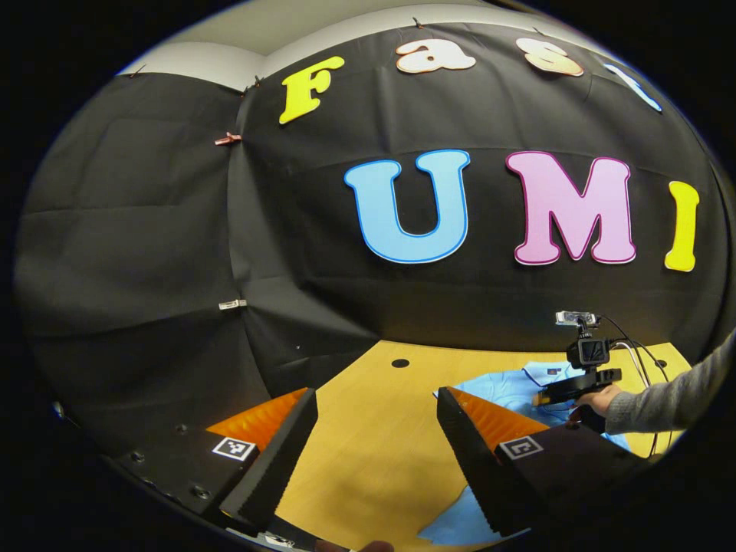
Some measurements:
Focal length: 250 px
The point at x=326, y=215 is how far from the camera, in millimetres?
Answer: 722 millimetres
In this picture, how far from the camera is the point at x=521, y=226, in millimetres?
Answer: 503 millimetres
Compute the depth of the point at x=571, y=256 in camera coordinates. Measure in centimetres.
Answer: 46 centimetres
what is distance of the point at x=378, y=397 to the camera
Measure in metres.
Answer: 0.55 metres
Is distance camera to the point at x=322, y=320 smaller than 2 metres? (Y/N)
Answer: Y
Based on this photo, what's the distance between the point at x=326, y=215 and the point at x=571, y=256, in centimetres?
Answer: 70 centimetres
